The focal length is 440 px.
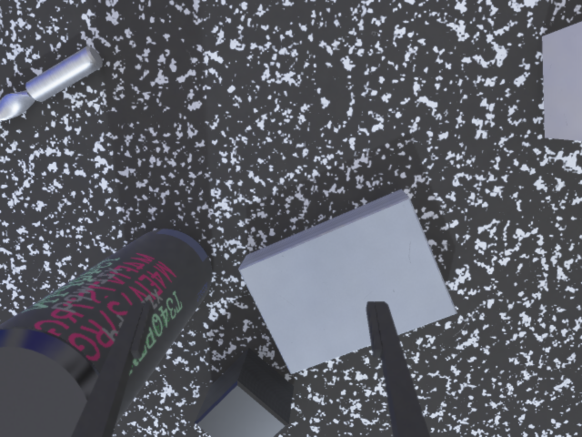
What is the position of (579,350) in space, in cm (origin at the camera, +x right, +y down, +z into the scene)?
(16.9, 7.7, 25.8)

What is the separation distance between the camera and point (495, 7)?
22.1 cm

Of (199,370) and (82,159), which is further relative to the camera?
(199,370)

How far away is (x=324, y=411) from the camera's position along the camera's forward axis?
28.2 centimetres

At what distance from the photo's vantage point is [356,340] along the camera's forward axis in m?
0.24

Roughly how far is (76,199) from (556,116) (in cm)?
26.7

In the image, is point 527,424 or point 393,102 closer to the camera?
point 393,102

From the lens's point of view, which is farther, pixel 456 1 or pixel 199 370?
pixel 199 370

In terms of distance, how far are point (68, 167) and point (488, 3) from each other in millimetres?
247

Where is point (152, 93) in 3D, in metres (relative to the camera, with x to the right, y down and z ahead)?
(-0.078, -0.070, 0.246)

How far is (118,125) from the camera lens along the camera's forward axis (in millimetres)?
252

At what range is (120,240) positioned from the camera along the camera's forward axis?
26.7 centimetres

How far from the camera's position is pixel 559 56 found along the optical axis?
8.16 inches

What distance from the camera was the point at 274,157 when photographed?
248 millimetres

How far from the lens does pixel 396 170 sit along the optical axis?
244mm

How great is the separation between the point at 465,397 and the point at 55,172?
283mm

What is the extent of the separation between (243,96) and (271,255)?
0.291 feet
